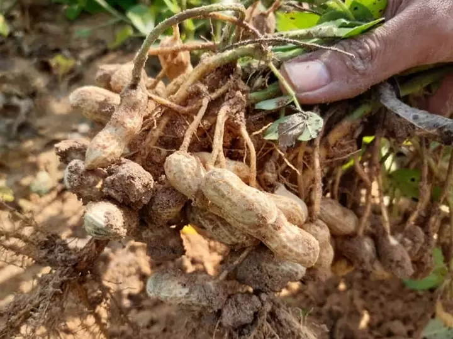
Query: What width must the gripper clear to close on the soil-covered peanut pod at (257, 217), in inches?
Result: 0.5
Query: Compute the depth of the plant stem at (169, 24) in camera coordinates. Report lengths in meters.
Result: 0.262
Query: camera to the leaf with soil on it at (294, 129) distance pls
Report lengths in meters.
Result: 0.271
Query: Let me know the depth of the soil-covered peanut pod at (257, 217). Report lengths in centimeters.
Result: 24.8
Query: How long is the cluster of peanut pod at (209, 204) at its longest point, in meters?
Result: 0.125
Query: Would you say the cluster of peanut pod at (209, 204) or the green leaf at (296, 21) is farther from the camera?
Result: green leaf
